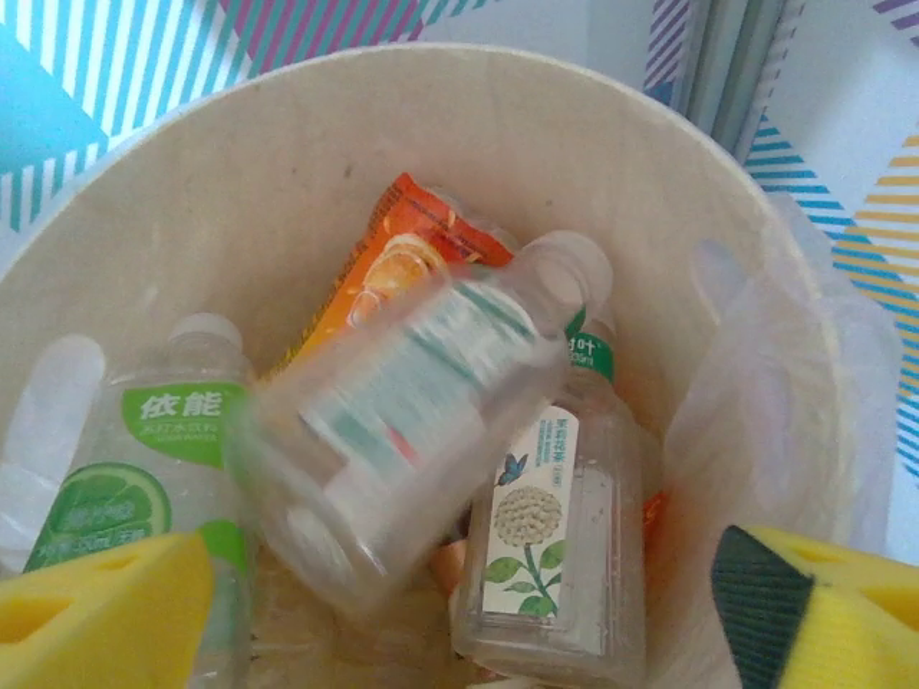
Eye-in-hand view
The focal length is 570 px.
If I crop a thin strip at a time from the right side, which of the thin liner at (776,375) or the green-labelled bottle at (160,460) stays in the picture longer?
the green-labelled bottle
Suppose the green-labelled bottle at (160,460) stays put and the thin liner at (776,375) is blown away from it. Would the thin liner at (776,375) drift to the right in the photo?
yes
